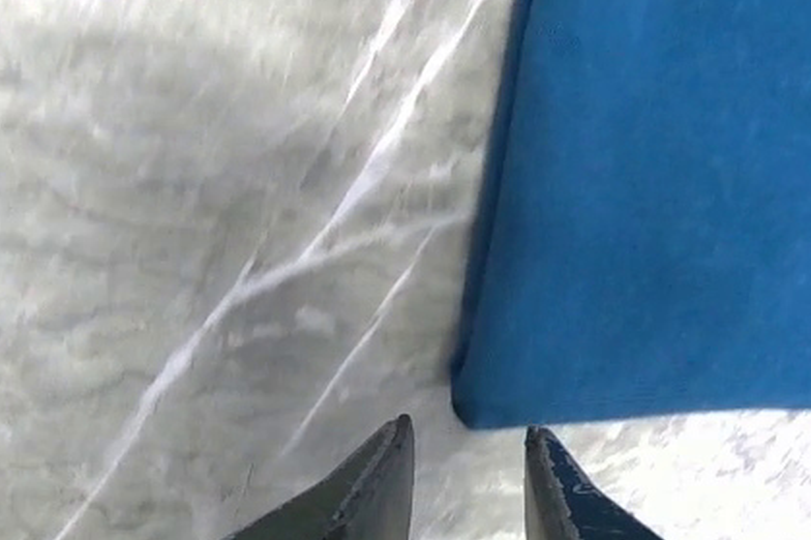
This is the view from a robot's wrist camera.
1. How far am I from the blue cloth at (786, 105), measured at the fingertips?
0.11 meters
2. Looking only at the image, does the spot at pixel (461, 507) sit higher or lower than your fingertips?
lower
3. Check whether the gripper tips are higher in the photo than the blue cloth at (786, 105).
no
